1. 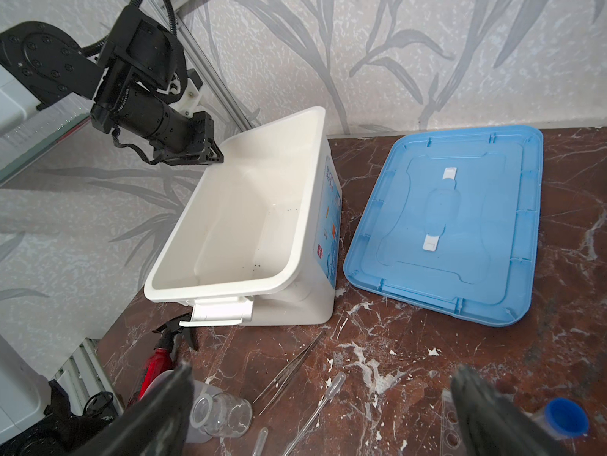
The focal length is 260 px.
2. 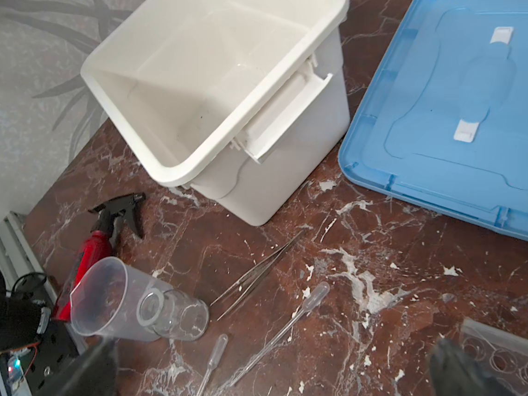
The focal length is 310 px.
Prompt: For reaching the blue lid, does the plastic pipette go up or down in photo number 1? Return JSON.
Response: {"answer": "up"}

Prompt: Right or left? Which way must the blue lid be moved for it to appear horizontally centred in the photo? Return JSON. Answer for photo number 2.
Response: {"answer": "left"}

